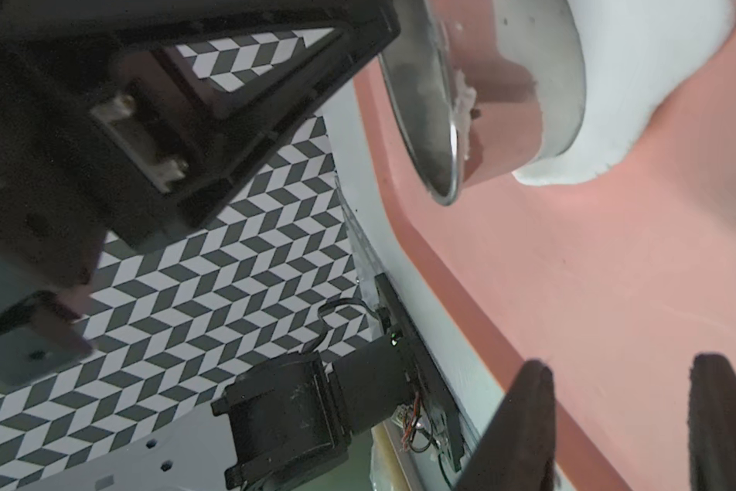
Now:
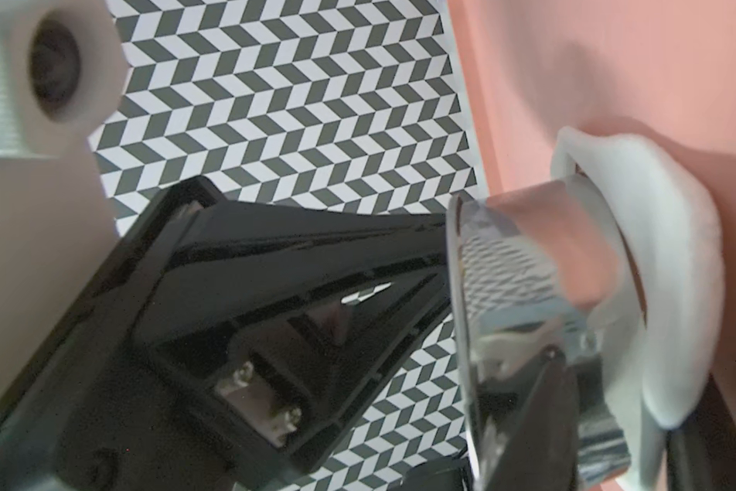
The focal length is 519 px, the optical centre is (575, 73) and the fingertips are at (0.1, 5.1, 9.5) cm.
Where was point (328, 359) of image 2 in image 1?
[210, 127]
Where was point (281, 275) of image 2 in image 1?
[163, 3]
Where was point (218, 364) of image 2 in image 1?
[95, 84]
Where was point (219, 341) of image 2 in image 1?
[97, 56]
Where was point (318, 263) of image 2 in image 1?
out of view
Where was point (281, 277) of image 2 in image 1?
[164, 5]
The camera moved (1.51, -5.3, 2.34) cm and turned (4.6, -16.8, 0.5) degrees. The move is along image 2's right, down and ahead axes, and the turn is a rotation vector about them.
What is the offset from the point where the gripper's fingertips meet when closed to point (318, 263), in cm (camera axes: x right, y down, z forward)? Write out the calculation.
Same point in image 1: out of view, so can't triangulate
Depth ≈ 13.9 cm
Right of the camera ≈ -6.9 cm
Down from the camera ≈ 4.7 cm
Offset = (right, down, depth) - fingertips = (-6.9, 4.7, 13.9) - (0.1, 5.1, 9.5) = (-7.0, -0.4, 4.4) cm
Is that point where the fingertips would close? no
